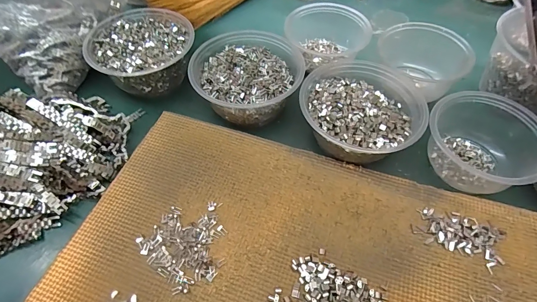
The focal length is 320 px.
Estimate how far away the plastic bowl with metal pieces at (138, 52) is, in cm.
44.0
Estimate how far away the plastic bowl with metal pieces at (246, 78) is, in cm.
41.5
